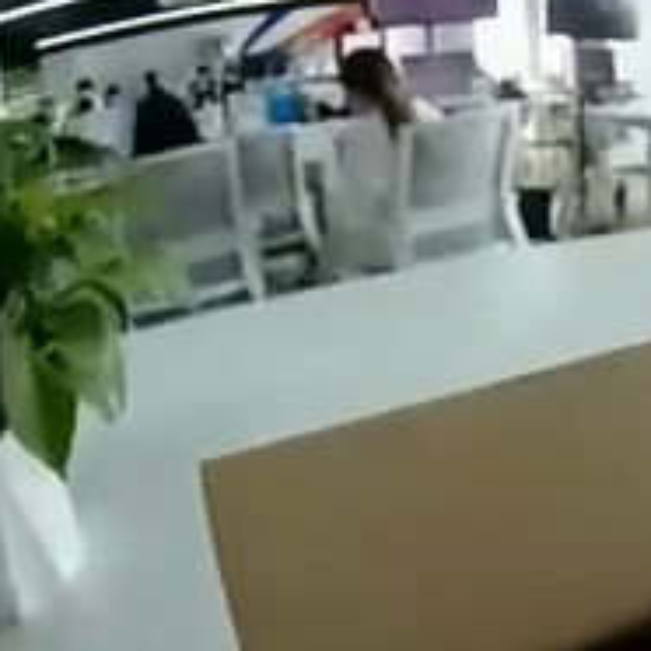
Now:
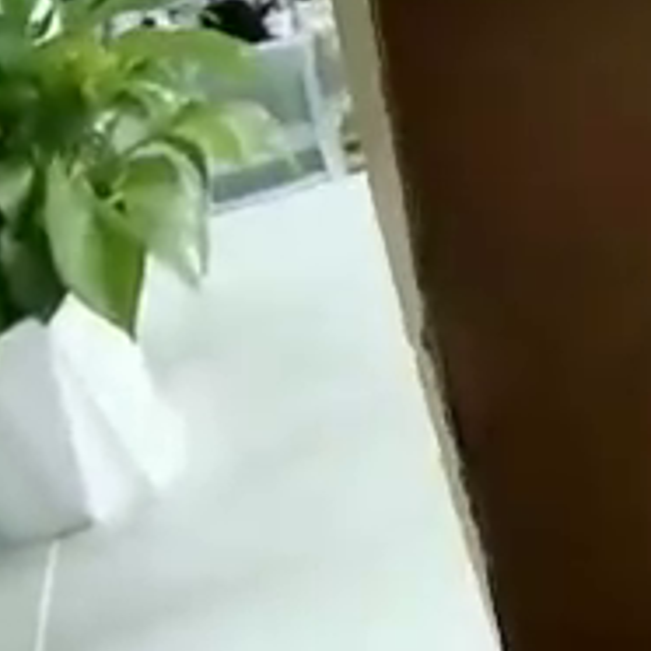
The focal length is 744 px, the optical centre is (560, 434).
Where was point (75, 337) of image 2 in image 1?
[11, 462]
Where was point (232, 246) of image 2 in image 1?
[150, 375]
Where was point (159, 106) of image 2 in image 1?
[88, 258]
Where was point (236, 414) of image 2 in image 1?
[145, 532]
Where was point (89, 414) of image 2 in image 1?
[20, 527]
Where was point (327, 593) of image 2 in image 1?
out of view
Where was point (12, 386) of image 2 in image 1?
out of view
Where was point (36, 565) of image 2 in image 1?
out of view
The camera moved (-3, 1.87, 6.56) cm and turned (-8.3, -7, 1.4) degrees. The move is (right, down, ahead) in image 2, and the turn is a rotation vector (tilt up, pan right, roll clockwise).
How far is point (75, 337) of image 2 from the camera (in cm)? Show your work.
In image 1: (11, 462)
Lens distortion: too large to triangulate
Depth ~ 31.1 cm
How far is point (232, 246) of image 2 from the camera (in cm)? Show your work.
In image 1: (150, 375)
Lens distortion: too large to triangulate
Depth ~ 72.5 cm
